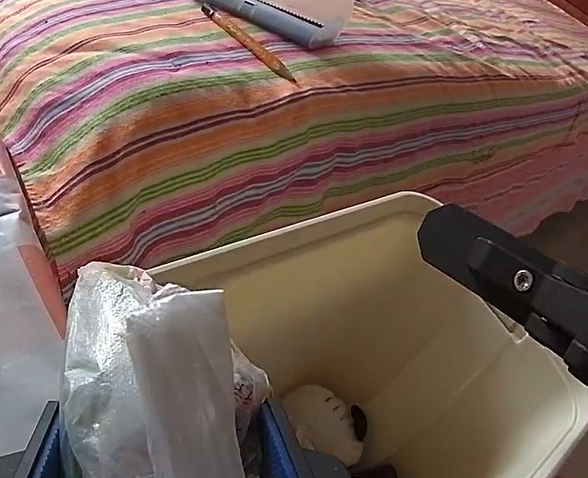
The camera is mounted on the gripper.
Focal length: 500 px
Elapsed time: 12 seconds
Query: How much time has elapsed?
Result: 12 seconds have elapsed.
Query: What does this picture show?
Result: A gripper holds a crinkled plastic package over a cream bin with a whitish object inside, next to a surface covered in colourful cloth with a pencil on it.
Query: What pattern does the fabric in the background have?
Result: It has multicoloured stripes.
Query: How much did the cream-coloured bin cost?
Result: Can't tell from the photo.
Query: Depth ordering question: the pencil @ 249,44 in front of pixel 151,93 relative to the camera? Format: JSON
Result: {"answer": false}
